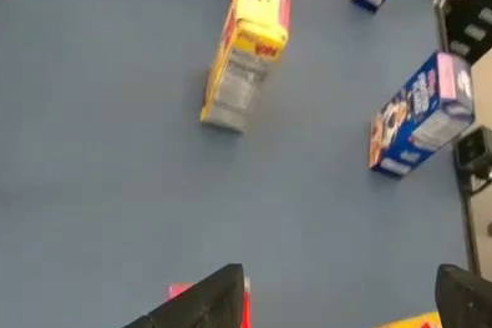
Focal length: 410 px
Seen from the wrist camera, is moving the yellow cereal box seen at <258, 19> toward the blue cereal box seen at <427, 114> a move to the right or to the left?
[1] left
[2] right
2
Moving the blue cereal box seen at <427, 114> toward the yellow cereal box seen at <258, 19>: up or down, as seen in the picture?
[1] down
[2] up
2
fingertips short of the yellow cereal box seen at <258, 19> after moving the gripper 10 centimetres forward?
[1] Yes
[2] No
1
